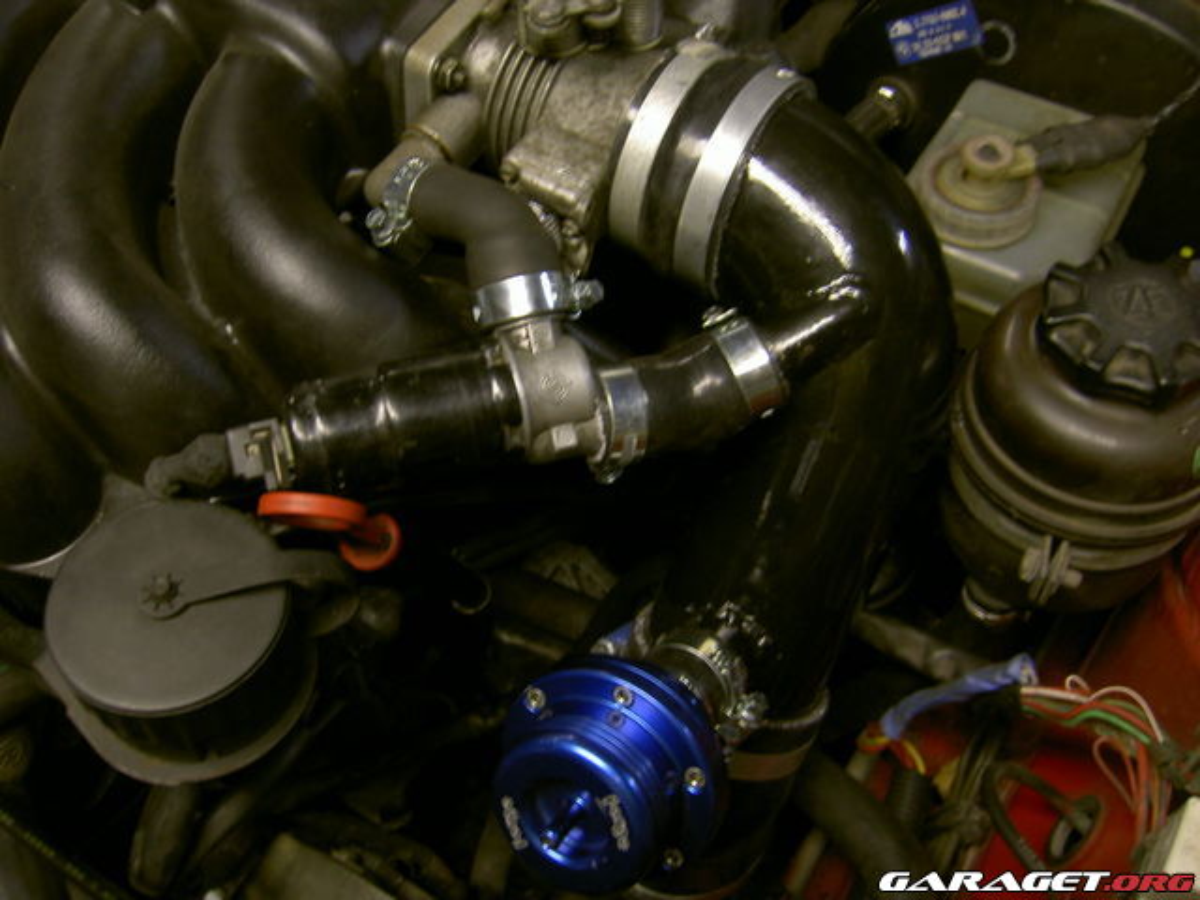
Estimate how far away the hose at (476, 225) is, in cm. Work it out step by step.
Edge pixels: (433, 164), (534, 273)
Real size: about 5.1 cm
Size in pixels = sqrt((534 - 433)^2 + (273 - 164)^2) = 149 px
Focal length: about 1180 px
Depth = focal length * real size / size in pixels = 1180 * 5.1 / 149 = 40.4 cm
